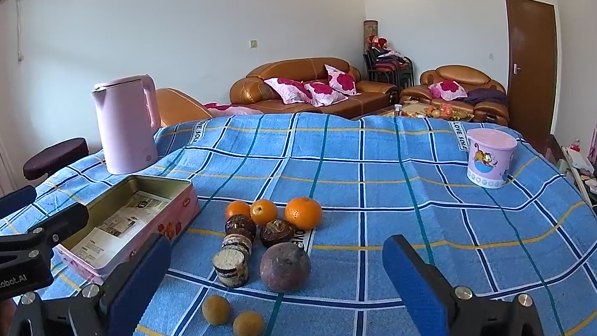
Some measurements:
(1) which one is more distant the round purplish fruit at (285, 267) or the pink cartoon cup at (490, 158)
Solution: the pink cartoon cup
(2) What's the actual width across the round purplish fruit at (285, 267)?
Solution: approx. 4.8 cm
